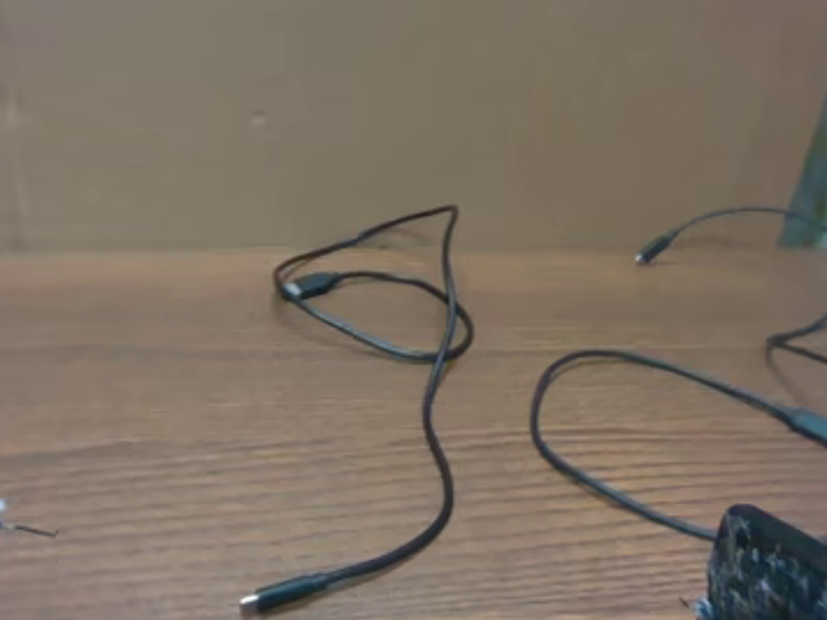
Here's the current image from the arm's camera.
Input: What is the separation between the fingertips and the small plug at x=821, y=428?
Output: 43 cm.
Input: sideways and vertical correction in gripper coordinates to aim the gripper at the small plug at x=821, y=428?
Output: Right 27 cm, down 19 cm.
